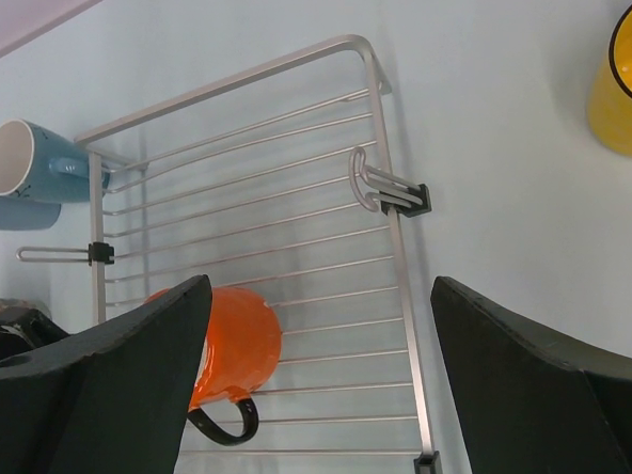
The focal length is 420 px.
- At what distance from the camera does point column 153, row 278 appear?
(a) 0.66 metres
(b) 0.95 metres
(c) 0.46 metres
- c
- Range to point column 168, row 13?
(a) 0.51 metres
(b) 0.30 metres
- a
- Determine the distance from point column 153, row 278 to point column 385, row 442.
(a) 0.21 metres
(b) 0.29 metres
- b
- Need the closer of point column 425, row 373 and point column 50, row 331 to the camera.
(a) point column 50, row 331
(b) point column 425, row 373
- a
- Looking at this photo, is point column 385, row 442 or point column 78, row 417 farther from where the picture was taken?
(a) point column 385, row 442
(b) point column 78, row 417
- a
- In three-dimensional space, how far apart are point column 78, row 417 and point column 50, row 331?
(a) 0.19 metres
(b) 0.12 metres
- b
- Looking at this photo, what's the depth of point column 130, row 59?
(a) 0.53 metres
(b) 0.11 metres
(c) 0.32 metres
(d) 0.19 metres
- a
